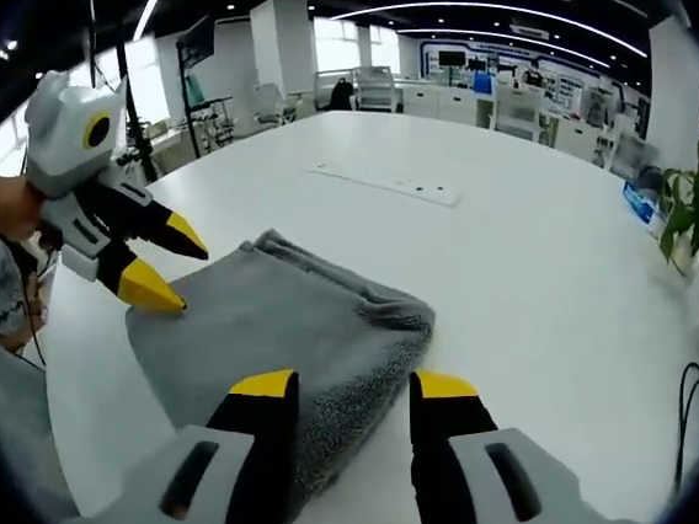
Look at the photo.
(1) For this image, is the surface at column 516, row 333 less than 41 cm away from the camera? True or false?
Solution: True.
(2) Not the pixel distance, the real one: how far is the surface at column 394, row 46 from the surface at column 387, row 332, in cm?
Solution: Around 782.5 cm.
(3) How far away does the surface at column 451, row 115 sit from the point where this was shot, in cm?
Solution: About 211.3 cm.
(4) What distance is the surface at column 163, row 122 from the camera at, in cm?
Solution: About 207.3 cm.
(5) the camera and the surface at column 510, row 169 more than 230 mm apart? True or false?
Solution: True.
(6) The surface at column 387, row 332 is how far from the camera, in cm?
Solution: The camera is 16.4 cm from the surface at column 387, row 332.
